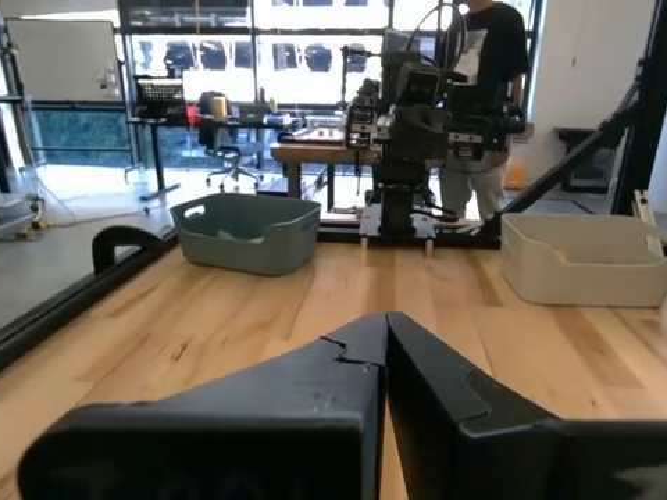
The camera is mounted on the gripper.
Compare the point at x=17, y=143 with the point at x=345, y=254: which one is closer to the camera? The point at x=345, y=254
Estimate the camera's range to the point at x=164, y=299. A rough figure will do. Approx. 55 centimeters
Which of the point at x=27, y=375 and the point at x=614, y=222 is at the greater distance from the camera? The point at x=614, y=222
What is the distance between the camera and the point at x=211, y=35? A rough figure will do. Approx. 428 centimeters
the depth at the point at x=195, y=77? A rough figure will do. Approx. 438 centimeters
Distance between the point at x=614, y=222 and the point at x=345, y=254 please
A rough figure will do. Approx. 39 centimeters
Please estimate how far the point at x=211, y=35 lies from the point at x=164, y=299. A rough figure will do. Approx. 437 centimeters
